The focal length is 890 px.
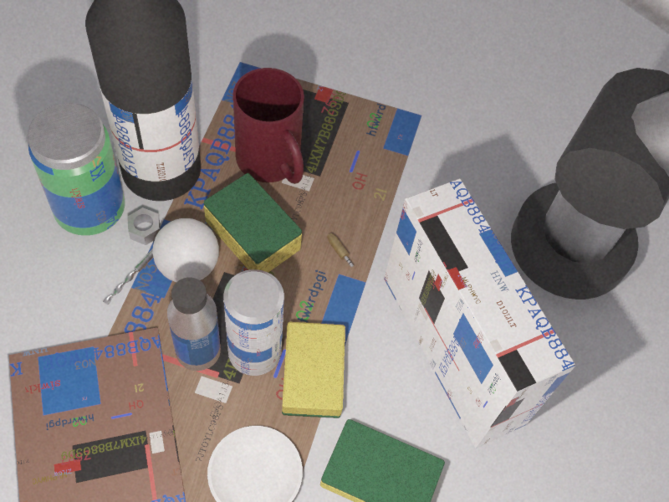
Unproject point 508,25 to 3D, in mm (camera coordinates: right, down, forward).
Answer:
(223, -288, 1139)

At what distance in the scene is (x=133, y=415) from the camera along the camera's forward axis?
84.5 centimetres

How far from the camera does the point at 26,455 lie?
2.689 ft

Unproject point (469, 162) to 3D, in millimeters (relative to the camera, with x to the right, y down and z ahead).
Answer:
(156, -102, 1031)

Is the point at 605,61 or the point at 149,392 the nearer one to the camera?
the point at 149,392

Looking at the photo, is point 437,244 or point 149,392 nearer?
point 437,244

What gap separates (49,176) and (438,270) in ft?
1.241

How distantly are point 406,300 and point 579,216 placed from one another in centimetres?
18.9

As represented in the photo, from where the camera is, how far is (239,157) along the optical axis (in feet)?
3.227

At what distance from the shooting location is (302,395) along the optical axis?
2.794 ft

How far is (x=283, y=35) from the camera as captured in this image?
1104 mm

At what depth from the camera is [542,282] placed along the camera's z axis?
0.946 metres

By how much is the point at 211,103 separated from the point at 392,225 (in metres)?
0.262

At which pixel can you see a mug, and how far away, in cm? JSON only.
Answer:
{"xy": [268, 138], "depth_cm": 92.5}

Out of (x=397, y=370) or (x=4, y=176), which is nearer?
(x=397, y=370)

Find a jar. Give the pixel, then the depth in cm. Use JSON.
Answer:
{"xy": [76, 168], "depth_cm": 84.4}

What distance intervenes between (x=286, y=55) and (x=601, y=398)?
1.776 ft

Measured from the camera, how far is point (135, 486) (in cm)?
81.3

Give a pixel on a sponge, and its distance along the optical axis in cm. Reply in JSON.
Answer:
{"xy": [314, 370], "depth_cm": 86.5}

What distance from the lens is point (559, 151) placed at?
3.438ft
